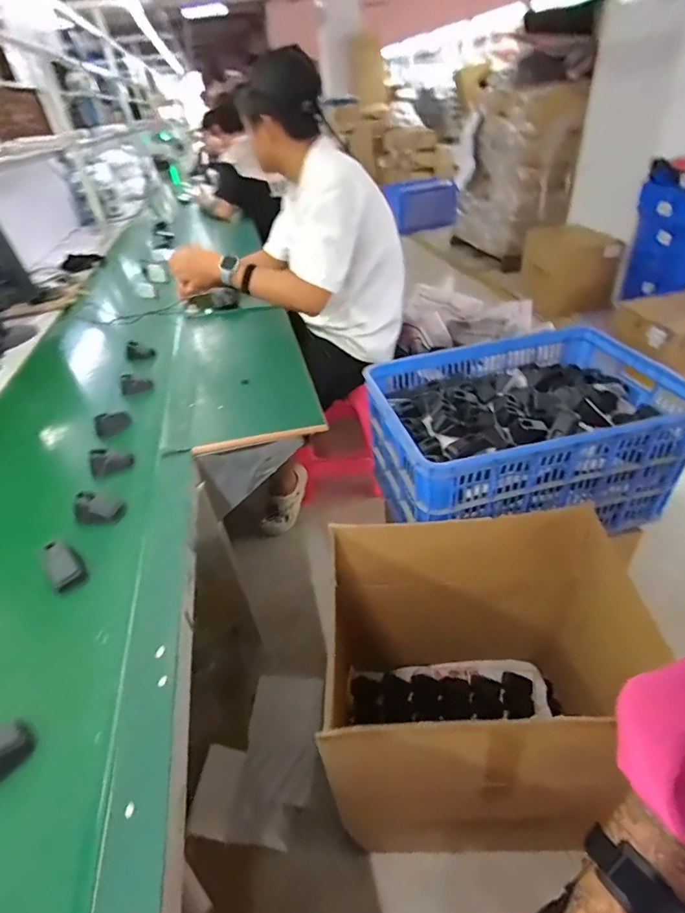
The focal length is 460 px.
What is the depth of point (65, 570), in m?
0.582
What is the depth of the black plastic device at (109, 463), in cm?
78.1
